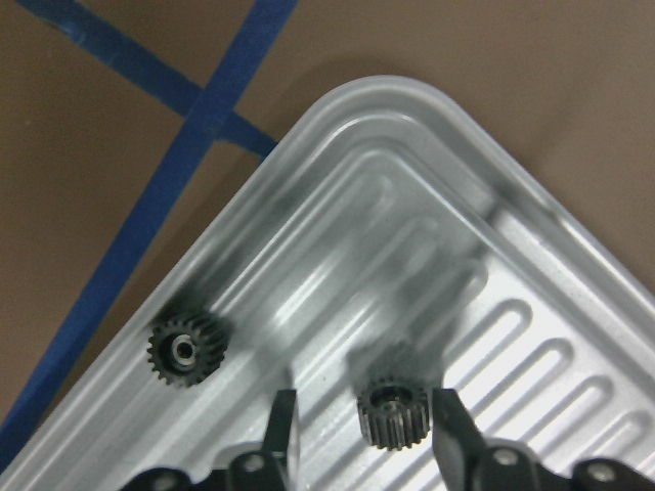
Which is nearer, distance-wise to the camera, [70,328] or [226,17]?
[226,17]

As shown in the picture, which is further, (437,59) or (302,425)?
(302,425)

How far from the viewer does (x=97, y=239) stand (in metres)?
0.15

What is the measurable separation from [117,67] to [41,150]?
3.4 cm

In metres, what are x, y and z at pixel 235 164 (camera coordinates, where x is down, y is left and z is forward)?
(-0.024, 0.028, 0.142)

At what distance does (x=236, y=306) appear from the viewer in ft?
0.49

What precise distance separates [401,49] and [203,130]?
6.2 cm

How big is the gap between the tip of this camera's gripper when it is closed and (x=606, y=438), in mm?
82

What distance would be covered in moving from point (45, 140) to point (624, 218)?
0.578 feet

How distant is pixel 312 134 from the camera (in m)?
0.13

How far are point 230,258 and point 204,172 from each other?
0.03 meters

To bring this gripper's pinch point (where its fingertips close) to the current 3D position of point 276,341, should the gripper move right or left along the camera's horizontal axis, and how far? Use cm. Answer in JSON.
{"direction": "left", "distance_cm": 2.9}

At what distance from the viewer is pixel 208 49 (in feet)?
0.44

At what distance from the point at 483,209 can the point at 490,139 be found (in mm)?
21

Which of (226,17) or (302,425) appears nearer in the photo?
(226,17)

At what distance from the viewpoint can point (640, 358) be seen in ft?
0.51

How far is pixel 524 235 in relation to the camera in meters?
0.14

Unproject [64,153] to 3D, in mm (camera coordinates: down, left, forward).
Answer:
(-27, 79, 142)

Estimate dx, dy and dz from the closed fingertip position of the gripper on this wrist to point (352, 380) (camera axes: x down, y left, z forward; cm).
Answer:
(-1.4, 0.4, -0.5)

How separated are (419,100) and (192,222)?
76mm

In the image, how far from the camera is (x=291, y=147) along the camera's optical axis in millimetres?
133

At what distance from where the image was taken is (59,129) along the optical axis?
140mm

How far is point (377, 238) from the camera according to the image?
0.14 meters

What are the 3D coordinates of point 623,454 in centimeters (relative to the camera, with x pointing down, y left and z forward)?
(7.2, -10.1, 16.2)
